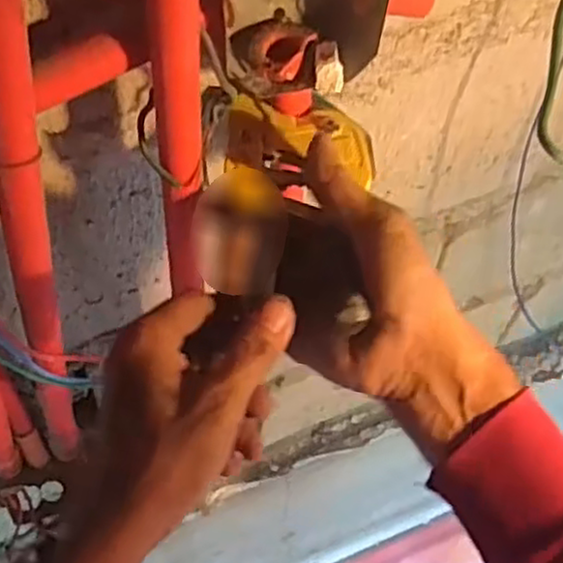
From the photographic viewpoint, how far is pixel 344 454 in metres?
1.08

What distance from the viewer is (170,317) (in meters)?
0.36

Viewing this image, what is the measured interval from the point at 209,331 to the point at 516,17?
14.04 inches

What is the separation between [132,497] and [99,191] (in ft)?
0.84

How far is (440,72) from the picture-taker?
56.8cm

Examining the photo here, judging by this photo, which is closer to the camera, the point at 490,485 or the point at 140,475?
the point at 140,475

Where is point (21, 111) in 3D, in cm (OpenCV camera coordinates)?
(-12.0, -7.8, 32.9)

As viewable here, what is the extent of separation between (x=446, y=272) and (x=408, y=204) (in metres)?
0.24

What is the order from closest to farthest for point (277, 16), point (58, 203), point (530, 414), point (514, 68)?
1. point (530, 414)
2. point (277, 16)
3. point (58, 203)
4. point (514, 68)

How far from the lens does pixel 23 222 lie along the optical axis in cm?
39.0

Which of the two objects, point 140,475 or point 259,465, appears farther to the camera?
point 259,465

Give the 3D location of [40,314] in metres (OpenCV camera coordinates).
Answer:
(-0.161, 0.022, 0.464)

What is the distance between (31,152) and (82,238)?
18.3cm

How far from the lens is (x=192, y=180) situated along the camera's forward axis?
0.43 meters

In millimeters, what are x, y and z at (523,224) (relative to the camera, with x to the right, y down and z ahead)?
(279, -64, 852)

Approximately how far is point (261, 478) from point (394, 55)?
683mm

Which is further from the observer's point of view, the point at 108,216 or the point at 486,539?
the point at 108,216

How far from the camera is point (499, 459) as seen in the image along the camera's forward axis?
362 millimetres

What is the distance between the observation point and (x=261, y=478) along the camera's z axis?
1.03 metres

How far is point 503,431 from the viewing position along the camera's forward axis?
1.190ft

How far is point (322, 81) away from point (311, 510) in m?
1.10

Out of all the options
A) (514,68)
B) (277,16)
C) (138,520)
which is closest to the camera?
(138,520)

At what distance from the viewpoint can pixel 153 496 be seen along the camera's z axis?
1.029ft
